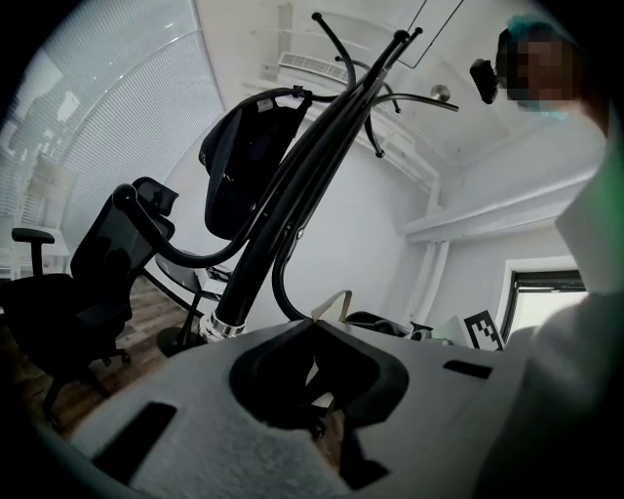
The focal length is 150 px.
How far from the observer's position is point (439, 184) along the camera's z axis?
1405 mm

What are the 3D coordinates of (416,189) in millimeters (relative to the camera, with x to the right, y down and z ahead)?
(1559, -872, 1854)

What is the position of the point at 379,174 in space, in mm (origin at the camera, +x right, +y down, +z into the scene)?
(919, -999, 1798)

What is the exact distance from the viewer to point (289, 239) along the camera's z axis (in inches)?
5.34

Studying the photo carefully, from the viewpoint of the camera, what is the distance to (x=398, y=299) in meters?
1.684

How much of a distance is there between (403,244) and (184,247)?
263.2 centimetres

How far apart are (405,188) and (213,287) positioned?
2424 millimetres

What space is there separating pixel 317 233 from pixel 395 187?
1.306 m

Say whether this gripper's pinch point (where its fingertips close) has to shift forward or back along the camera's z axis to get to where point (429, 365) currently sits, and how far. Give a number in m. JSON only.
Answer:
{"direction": "back", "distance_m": 0.067}

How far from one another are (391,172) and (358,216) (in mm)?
925

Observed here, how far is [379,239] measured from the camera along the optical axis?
1.710 m

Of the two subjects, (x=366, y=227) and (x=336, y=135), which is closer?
(x=336, y=135)

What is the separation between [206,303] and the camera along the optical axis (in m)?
1.382

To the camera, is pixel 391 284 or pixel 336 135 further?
pixel 391 284

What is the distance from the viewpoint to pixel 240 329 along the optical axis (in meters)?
0.127

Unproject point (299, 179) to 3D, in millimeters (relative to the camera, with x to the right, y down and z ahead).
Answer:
(-13, -69, 141)

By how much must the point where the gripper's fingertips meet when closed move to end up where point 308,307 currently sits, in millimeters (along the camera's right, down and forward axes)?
(-52, 598, 1422)

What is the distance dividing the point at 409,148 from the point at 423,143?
314mm

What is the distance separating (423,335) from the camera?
0.137 m

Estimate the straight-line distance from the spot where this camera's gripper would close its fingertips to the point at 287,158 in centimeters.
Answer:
15.4

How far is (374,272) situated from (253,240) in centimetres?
175.5

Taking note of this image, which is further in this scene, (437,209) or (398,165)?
(398,165)

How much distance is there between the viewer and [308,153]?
145mm

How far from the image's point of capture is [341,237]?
1.649 m

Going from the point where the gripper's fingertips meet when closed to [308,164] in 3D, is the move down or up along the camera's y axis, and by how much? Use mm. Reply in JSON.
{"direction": "up", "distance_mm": 142}
